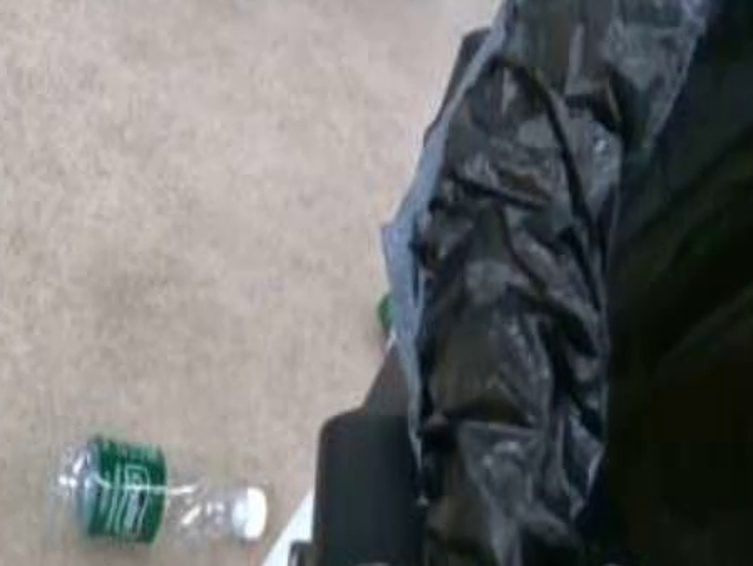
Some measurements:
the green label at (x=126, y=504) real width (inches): 2.0
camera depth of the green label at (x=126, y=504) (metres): 0.607
